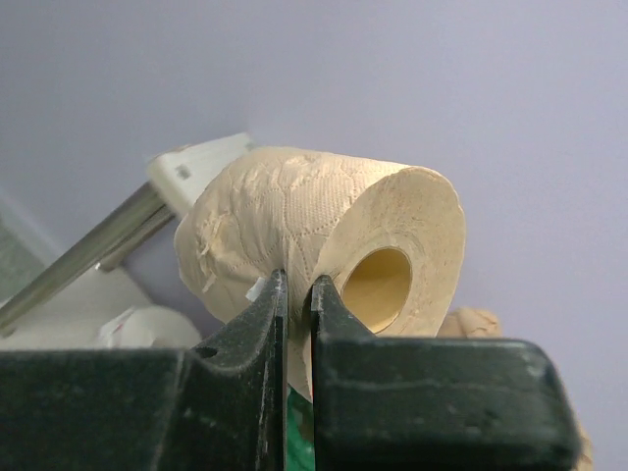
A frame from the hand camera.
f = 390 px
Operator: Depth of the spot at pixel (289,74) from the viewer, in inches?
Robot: roughly 17.2 in
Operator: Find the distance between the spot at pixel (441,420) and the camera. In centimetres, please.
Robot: roughly 3.0 cm
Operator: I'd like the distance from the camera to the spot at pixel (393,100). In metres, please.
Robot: roughly 0.441 m
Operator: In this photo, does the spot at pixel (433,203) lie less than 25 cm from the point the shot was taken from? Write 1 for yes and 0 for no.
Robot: 1
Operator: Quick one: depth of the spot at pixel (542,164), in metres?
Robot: roughly 0.457 m
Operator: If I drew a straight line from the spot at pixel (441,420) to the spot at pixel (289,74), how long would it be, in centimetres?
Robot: roughly 45.4 cm
